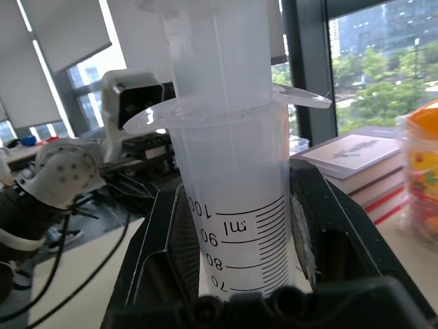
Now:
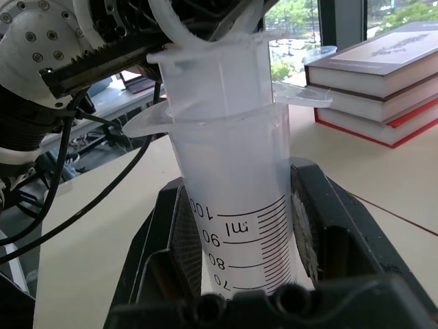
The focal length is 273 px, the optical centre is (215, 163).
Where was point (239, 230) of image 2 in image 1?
moved
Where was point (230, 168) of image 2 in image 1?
moved
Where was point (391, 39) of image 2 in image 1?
[350, 141]
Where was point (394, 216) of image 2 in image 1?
hidden
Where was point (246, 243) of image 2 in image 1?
moved
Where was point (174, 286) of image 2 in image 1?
on the gripper
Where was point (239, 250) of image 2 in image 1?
moved
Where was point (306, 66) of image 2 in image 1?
hidden
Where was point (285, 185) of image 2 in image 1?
on the gripper
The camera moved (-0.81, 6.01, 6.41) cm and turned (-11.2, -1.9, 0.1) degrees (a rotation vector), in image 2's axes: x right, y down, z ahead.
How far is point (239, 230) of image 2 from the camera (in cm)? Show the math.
In image 1: it moved, so can't triangulate
Depth by eye: about 7.8 cm
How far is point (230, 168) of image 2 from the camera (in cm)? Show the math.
In image 1: it moved, so can't triangulate
Depth by eye: about 7.1 cm
